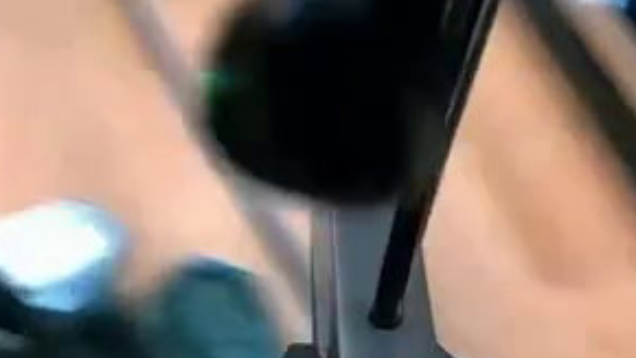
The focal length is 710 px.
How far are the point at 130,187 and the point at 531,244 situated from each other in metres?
0.21

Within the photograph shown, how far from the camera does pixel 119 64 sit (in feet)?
1.45

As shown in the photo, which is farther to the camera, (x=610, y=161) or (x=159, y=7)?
(x=159, y=7)

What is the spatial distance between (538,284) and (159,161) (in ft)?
0.68

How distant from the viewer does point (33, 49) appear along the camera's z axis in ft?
1.54

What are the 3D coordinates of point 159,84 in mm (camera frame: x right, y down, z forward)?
(-94, -54, 424)

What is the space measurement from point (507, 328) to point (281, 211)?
0.12 meters

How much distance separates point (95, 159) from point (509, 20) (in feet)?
0.78

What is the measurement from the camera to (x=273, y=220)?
348 mm

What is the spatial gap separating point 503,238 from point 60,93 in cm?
28.1

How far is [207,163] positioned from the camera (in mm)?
379

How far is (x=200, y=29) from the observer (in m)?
0.45

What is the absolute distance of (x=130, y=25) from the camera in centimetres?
46.2

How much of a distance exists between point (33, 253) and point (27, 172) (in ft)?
0.25

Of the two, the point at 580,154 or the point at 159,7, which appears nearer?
the point at 580,154

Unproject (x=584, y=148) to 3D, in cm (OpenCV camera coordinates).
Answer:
(12.3, -1.3, 33.4)

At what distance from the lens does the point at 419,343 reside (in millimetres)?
83

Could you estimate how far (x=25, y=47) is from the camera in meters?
0.47

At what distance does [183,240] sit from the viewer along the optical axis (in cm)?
35.2

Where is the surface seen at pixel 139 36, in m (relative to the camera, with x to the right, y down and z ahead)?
(-0.113, -0.088, 0.455)
